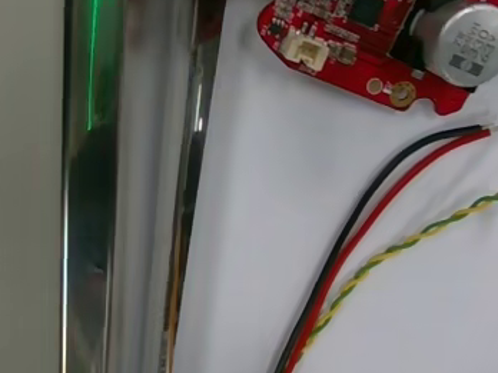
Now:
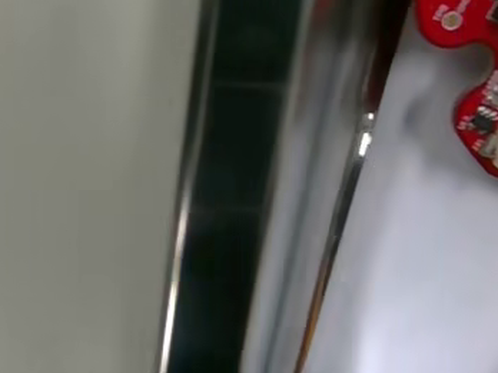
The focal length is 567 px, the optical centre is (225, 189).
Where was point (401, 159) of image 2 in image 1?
[240, 67]
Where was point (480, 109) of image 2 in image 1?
[273, 20]
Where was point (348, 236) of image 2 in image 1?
[211, 128]
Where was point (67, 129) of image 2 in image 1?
[7, 60]
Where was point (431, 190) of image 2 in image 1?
[264, 89]
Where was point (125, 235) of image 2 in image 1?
[54, 139]
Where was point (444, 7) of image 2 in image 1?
out of view
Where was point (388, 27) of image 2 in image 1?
out of view
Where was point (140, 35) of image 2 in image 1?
out of view
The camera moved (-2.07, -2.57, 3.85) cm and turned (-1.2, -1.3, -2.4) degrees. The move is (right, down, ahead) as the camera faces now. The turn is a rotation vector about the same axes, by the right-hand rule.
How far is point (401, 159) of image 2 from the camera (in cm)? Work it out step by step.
Same point in image 1: (240, 67)
Lens distortion: small
With the camera's turn undone = (240, 67) rotated by (1.2, 1.3, 2.4) degrees = (258, 55)
Disparity in x = 258 - 401 = -143 px
Pixels from centre = 258 - 225 = 33 px
Depth = (focal length * move right - pixels from centre * move ahead) / disparity = (567 * (-2.07) - 33 * 3.85) / (-143) = (-1173.69 - 127.05) / (-143) = -1300.74 / (-143) = 9.1 cm
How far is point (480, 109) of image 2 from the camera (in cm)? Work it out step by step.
Same point in image 1: (273, 20)
Lens distortion: small
With the camera's turn undone = (273, 20) rotated by (1.2, 1.3, 2.4) degrees = (294, 9)
Disparity in x = 294 - 480 = -186 px
Pixels from centre = 294 - 225 = 69 px
Depth = (focal length * move right - pixels from centre * move ahead) / disparity = (567 * (-2.07) - 69 * 3.85) / (-186) = (-1173.69 - 265.65) / (-186) = -1439.34 / (-186) = 7.7 cm
